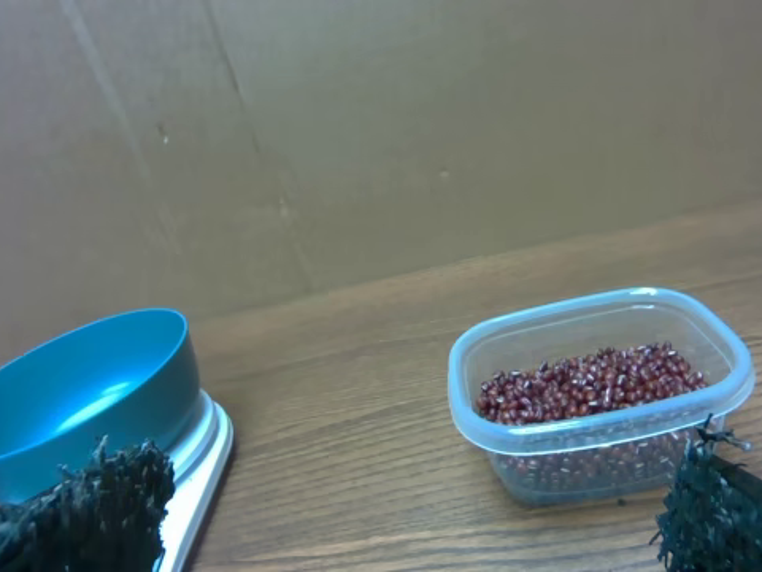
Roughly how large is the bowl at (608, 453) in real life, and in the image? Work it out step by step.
Real size ~ 15.1 cm
Edge pixels: (458, 427), (751, 362)
Size in the image = sqrt((751 - 458)**2 + (427 - 362)**2) = 300 px
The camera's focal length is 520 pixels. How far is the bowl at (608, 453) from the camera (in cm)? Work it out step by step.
Distance = focal length * real size / size in the image = 520 * 15.1 / 300 = 26.2 cm
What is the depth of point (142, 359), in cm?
43.4
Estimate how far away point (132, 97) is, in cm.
54.8
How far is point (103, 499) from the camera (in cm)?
7.6
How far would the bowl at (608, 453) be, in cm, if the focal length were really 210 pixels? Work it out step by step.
Distance = focal length * real size / size in the image = 210 * 15.1 / 300 = 10.6 cm
